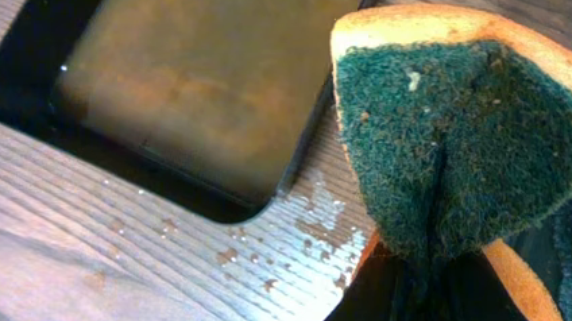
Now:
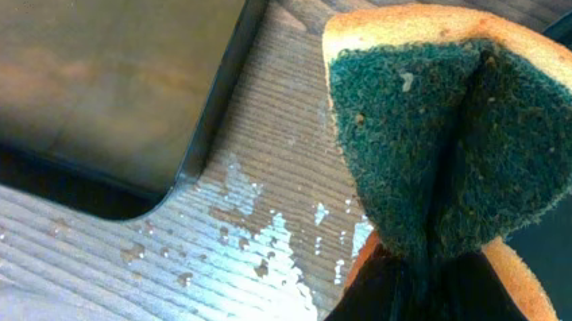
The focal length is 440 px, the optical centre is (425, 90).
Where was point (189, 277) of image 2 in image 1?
[274, 283]
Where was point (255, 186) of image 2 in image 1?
[338, 204]
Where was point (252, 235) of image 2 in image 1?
[333, 249]
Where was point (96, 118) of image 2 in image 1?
[205, 131]
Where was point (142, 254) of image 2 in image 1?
[234, 258]
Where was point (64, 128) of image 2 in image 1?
[178, 139]
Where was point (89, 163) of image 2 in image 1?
[196, 172]
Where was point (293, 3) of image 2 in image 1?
hidden
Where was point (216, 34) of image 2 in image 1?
[312, 62]
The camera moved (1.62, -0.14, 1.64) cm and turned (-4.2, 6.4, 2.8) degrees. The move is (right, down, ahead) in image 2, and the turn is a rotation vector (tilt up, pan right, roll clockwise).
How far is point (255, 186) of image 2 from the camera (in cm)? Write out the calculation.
Same point in image 1: (338, 204)
Lens distortion: small
With the camera's turn undone = (338, 204) rotated by (4.2, -6.4, -2.8) degrees = (293, 178)
Shift in x = 293 - 255 = 38 px
Pixels from centre = 293 - 425 = -132 px
Depth = (focal length × move right - pixels from centre × move ahead) / shift = (440 × 1.62 - (-132) × 1.64) / 38 = (712.8 - (-216.48)) / 38 = 929.28 / 38 = 24.5 cm
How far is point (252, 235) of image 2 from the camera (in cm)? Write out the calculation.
Same point in image 1: (333, 249)
Lens distortion: small
With the camera's turn undone = (333, 249) rotated by (4.2, -6.4, -2.8) degrees = (290, 223)
Shift in x = 290 - 252 = 38 px
Pixels from centre = 290 - 425 = -135 px
Depth = (focal length × move right - pixels from centre × move ahead) / shift = (440 × 1.62 - (-135) × 1.64) / 38 = (712.8 - (-221.4)) / 38 = 934.2 / 38 = 24.6 cm
